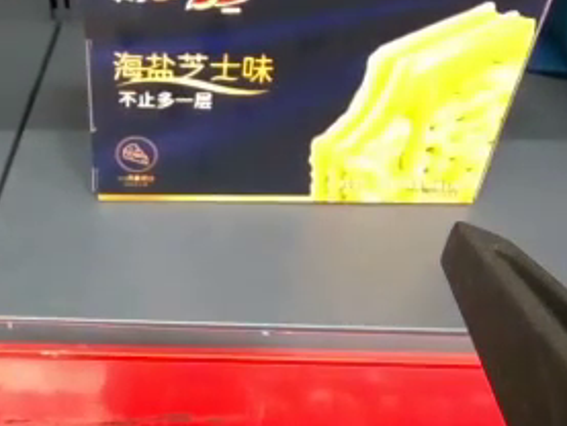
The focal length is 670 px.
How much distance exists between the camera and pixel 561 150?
0.360 meters

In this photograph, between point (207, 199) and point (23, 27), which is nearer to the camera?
point (207, 199)

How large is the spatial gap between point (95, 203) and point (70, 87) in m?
0.121

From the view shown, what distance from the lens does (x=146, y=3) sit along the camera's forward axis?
0.794ft

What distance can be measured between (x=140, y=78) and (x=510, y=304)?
183 millimetres

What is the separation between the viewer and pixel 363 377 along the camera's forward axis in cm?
23.6

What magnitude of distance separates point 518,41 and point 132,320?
17.4 cm

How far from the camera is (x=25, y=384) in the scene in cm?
21.8

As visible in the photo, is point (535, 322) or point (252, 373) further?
point (252, 373)

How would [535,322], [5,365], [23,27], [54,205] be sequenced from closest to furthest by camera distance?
[535,322] → [5,365] → [54,205] → [23,27]

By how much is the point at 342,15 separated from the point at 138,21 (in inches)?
2.90

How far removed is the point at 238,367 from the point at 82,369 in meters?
0.054

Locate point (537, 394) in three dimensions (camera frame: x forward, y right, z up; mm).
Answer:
(103, 36, -26)

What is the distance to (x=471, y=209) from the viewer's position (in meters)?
0.310

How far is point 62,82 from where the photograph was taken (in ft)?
1.245

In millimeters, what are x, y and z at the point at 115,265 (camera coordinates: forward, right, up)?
(251, -64, -20)

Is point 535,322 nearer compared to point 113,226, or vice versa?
point 535,322

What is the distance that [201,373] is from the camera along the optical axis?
0.745 ft

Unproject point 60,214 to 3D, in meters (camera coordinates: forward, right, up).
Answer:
(0.274, -0.094, 0.000)

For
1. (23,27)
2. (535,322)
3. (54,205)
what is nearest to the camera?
(535,322)

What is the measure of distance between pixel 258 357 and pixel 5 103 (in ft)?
0.717

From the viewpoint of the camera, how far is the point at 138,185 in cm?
28.3

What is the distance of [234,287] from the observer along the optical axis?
24.8 centimetres
